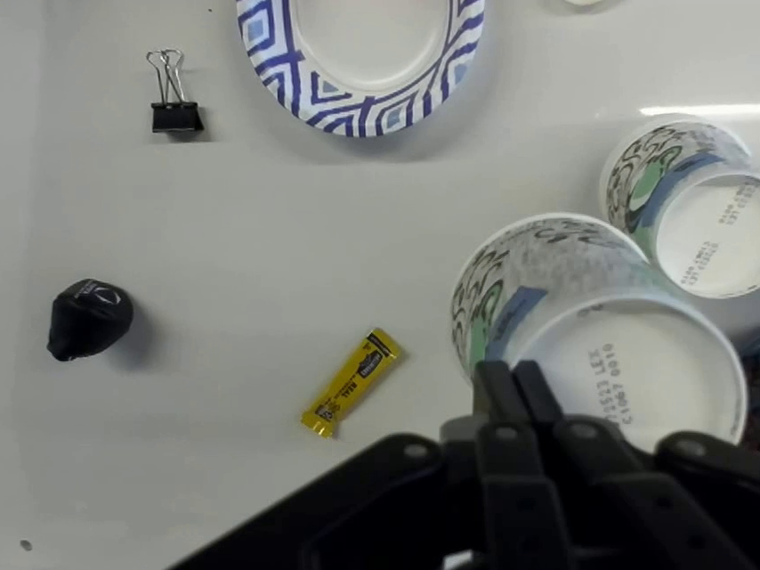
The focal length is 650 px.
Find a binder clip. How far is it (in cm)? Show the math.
Location: (173, 112)
Edge pixels: (171, 49), (178, 132)
Apparent span = √((178 - 171)² + (132 - 49)²) = 83 px
Physical span ≈ 5.7 cm
Distance = focal length × physical span / apparent span = 650 × 5.7 / 83 = 44.6 cm
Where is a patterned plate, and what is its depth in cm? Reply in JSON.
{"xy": [323, 99], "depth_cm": 42.2}
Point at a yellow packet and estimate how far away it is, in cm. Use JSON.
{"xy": [375, 354], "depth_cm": 50.3}
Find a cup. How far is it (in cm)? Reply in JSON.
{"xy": [707, 215], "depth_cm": 30.6}
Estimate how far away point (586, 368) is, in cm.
18.2
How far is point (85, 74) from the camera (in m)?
0.472
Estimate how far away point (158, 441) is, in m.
0.588
